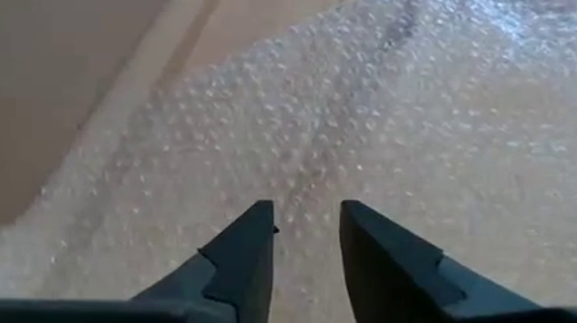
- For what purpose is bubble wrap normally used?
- Protecting fragile items during packing.
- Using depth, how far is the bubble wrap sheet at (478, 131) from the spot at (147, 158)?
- approximately 7.5 in
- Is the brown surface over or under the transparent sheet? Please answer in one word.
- Under
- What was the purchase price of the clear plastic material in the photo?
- The price of the material cannot be determined from the photo.
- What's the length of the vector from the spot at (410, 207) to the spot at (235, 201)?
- approximately 3.7 in
